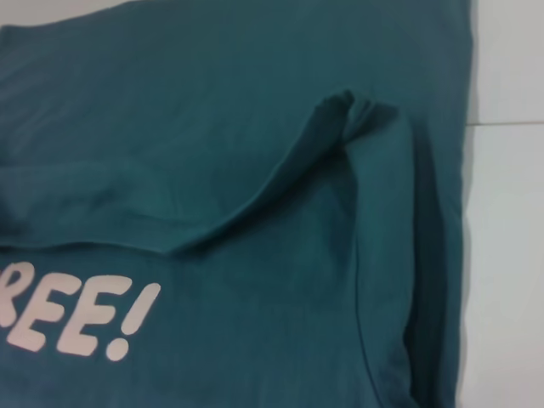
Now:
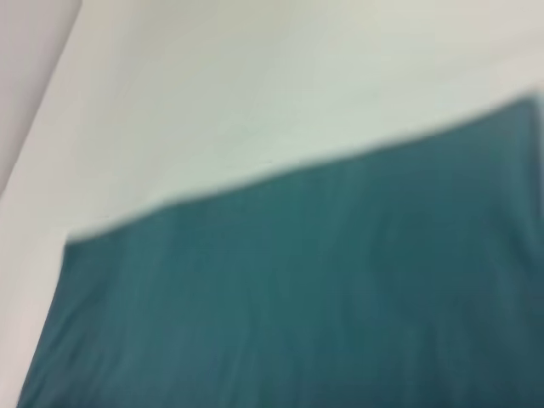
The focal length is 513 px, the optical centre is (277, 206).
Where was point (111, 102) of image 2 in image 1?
out of view
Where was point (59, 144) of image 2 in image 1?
out of view
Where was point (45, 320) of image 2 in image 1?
out of view
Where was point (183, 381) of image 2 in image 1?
out of view
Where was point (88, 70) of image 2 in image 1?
out of view
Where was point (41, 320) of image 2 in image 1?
out of view
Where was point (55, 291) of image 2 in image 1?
out of view
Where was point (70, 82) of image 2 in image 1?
out of view
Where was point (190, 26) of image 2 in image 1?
out of view
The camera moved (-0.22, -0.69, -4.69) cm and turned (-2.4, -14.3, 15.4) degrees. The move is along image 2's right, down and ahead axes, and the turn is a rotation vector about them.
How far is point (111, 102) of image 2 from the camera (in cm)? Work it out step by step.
In image 1: out of view, so can't triangulate
Estimated depth ≈ 77.3 cm
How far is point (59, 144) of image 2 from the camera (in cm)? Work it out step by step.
In image 1: out of view, so can't triangulate
Estimated depth ≈ 83.0 cm
